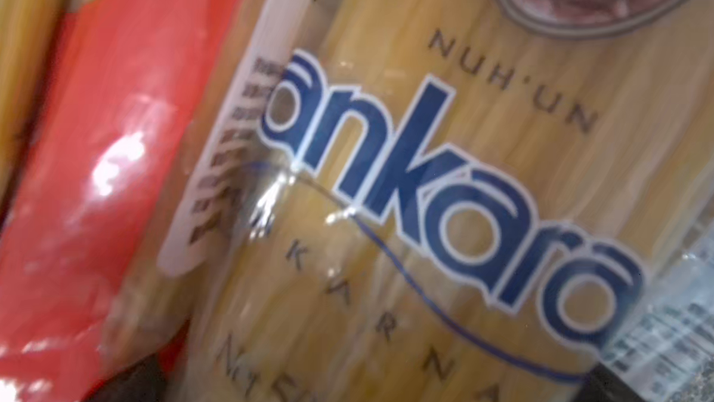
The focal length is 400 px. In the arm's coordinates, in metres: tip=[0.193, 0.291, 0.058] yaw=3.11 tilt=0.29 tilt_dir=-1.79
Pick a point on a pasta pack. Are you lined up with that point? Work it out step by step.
Pasta pack: at (614, 71)
Where the gripper would land: (357, 379)
Error right in the image ≈ 0.039 m
Error up in the image ≈ 0.066 m
Image right, in the arm's axes = (cos(yaw), sin(yaw)) = (cos(3.11), sin(3.11)) = (-1.000, 0.032)
Image up, in the arm's axes = (-sin(yaw), cos(yaw)) = (-0.032, -1.000)
Move = error right × image right + error up × image up = 0.039 × (-1.000, 0.032) + 0.066 × (-0.032, -1.000) = (-0.041, -0.065) m
New position = tip + move = (0.193, 0.291) + (-0.041, -0.065) = (0.152, 0.226) m
Distance to move = √((-0.041)² + (-0.065)²) = 0.077 m
Lined up (within 0.02 m)? 0.077 ≥ 0.02, so no
